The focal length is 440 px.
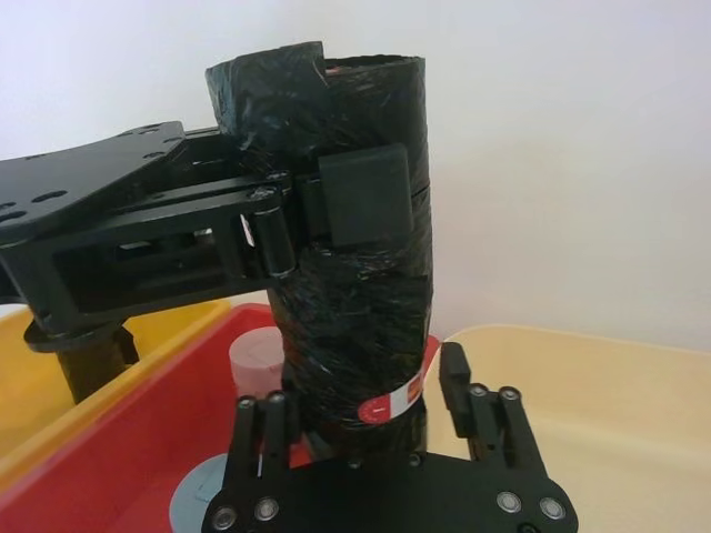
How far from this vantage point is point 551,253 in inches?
14.38

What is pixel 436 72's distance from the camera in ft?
1.098

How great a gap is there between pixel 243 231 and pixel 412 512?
73 millimetres

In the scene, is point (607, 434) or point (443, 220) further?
point (443, 220)

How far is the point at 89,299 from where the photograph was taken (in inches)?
3.14

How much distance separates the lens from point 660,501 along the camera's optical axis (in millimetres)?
280

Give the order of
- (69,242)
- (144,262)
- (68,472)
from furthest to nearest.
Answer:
(68,472), (144,262), (69,242)

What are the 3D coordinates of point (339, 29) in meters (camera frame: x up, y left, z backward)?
(0.189, 0.014, -0.346)

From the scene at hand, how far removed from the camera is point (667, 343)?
36.4cm

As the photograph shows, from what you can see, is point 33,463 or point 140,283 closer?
point 140,283

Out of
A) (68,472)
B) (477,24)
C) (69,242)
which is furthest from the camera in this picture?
(477,24)

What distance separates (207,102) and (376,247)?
394 millimetres

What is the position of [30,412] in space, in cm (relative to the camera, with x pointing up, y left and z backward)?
(-12.5, 27.8, -36.8)

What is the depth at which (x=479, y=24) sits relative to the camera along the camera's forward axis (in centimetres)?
30.7

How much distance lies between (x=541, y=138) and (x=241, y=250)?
30.1 cm

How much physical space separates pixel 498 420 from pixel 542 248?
26.2 centimetres

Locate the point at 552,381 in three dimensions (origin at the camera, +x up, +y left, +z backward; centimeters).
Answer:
(-8.8, -14.9, -33.0)

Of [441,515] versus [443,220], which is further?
[443,220]

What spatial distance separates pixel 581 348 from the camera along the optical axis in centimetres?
31.7

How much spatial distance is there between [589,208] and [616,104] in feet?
0.252

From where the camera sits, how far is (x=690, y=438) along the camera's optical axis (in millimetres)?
307

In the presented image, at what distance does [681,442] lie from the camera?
0.309 metres

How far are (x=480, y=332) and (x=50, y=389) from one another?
378 millimetres
